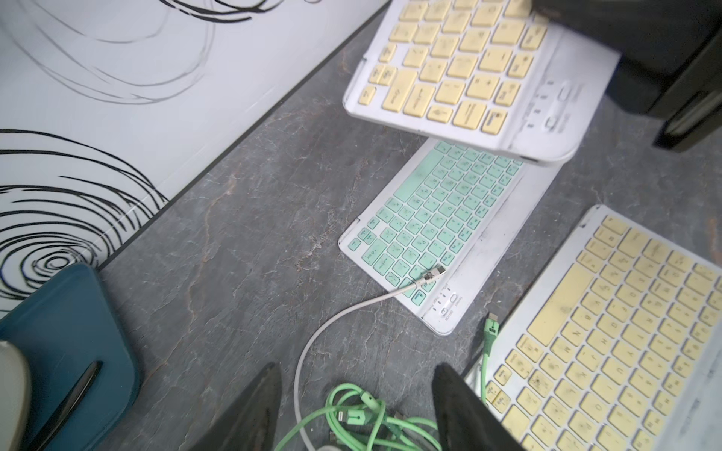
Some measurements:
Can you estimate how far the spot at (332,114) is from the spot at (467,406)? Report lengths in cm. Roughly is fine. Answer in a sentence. The actual distance between the spot at (467,406) and the spot at (332,114) is close to 39 cm.
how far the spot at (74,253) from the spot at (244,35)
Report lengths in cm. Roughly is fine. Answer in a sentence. In the real scene, the spot at (74,253) and the spot at (244,35) are separated by 38 cm, point to point.
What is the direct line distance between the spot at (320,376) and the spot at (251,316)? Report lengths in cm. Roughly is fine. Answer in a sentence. The estimated distance from the spot at (251,316) to the spot at (320,376) is 10 cm.
